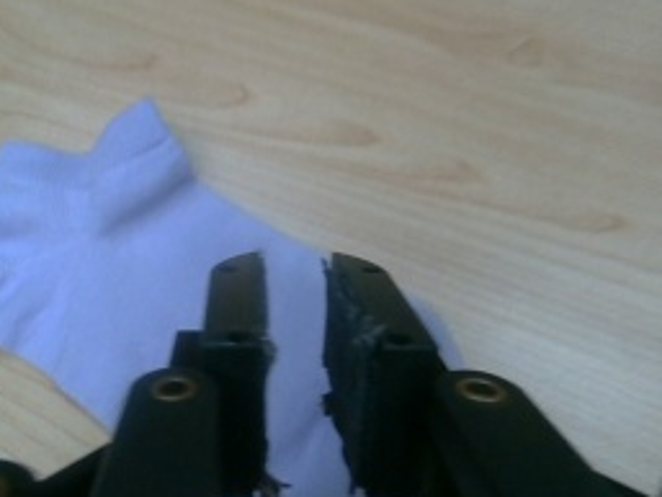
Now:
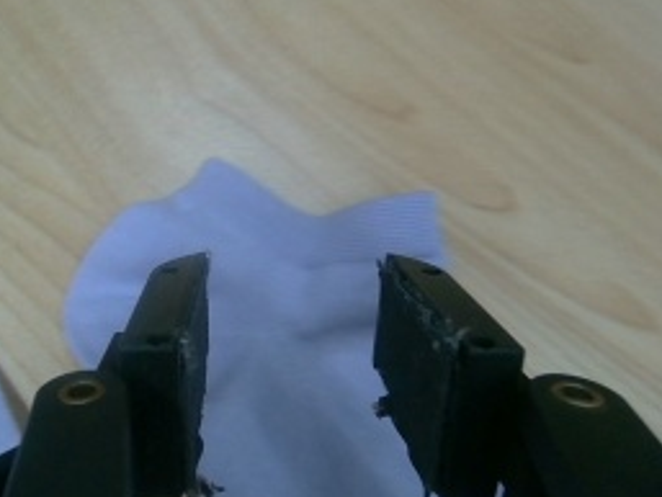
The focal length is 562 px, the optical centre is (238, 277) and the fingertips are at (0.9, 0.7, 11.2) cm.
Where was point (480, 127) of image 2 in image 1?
[209, 50]
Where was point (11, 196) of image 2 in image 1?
out of view
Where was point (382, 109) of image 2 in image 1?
[132, 65]
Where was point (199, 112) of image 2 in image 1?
out of view
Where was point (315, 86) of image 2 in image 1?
[77, 69]
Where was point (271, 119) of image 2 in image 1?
[49, 104]
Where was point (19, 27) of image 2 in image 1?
out of view
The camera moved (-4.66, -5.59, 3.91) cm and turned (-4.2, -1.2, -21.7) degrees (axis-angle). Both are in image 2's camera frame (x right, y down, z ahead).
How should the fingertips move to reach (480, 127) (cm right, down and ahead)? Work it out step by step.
Same point in image 1: (209, 50)
Lens distortion: small
Corrected for the turn = (209, 50) rotated by (4.2, 1.2, 21.7) degrees = (317, 9)
Disparity in x = 317 - 480 = -163 px
Pixels from centre = 317 - 238 = 79 px
Depth = (focal length * move right - pixels from centre * move ahead) / disparity = (562 * (-4.66) - 79 * 3.91) / (-163) = (-2618.92 - 308.89) / (-163) = -2927.81 / (-163) = 18.0 cm
Right of the camera = (x - centre x) * depth / focal length = (480 - 238) * 18.0 / 562 = 7.8 cm
Down from the camera = (y - centre y) * depth / focal length = (127 - 277) * 18.0 / 562 = -4.8 cm
Offset = (right, down, depth) - fingertips = (7.8, -4.8, 18.0) - (0.9, 0.7, 11.2) = (6.9, -5.5, 6.8) cm
Would the fingertips close on that exact spot? no
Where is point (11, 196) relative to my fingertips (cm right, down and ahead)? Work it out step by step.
Same point in image 1: out of view, so can't triangulate
Estimated depth ≈ 16.2 cm
Right of the camera = (x - centre x) * depth / focal length = (11 - 238) * 16.2 / 562 = -6.5 cm
Down from the camera = (y - centre y) * depth / focal length = (196 - 277) * 16.2 / 562 = -2.3 cm
Offset = (right, down, depth) - fingertips = (-6.5, -2.3, 16.2) - (0.9, 0.7, 11.2) = (-7.4, -3.0, 5.0) cm
Would the fingertips close on that exact spot? no
